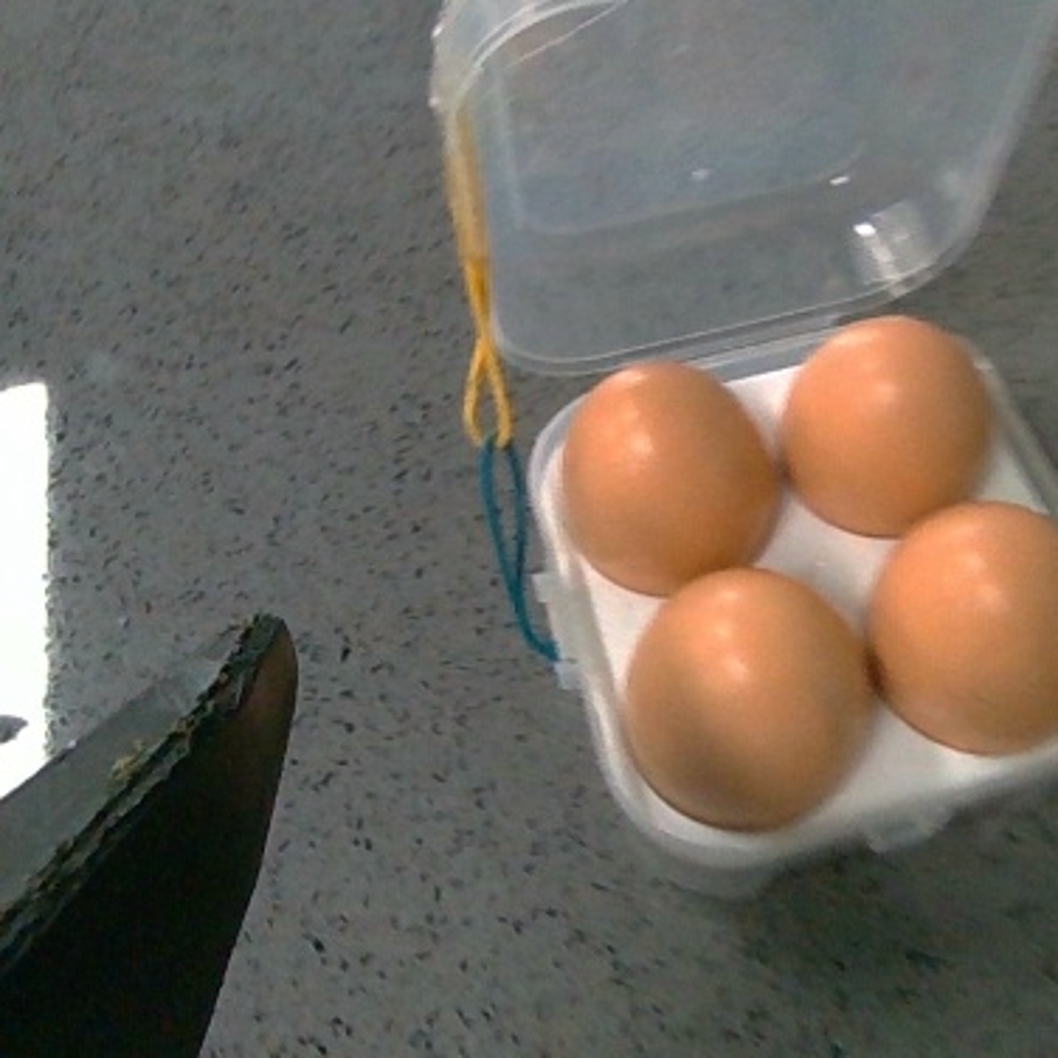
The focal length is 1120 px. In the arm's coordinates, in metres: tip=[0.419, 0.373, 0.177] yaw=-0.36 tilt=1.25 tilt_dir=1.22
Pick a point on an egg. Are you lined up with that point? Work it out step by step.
Egg: pixel (752, 704)
Where the gripper would land if lowered vertically: (695, 1008)
Error right in the image ≈ 0.009 m
Error up in the image ≈ 0.032 m
Image right, in the arm's axes = (cos(yaw), sin(yaw)) = (cos(-0.36), sin(-0.36)) = (0.936, -0.352)
Image up, in the arm's axes = (-sin(yaw), cos(yaw)) = (0.352, 0.936)
Move = error right × image right + error up × image up = 0.009 × (0.936, -0.352) + 0.032 × (0.352, 0.936) = (0.020, 0.027) m
New position = tip + move = (0.419, 0.373) + (0.020, 0.027) = (0.439, 0.400) m
Length of the move = √(0.020² + 0.027²) = 0.034 m
Lined up (within 0.02 m)? 0.034 ≥ 0.02, so no
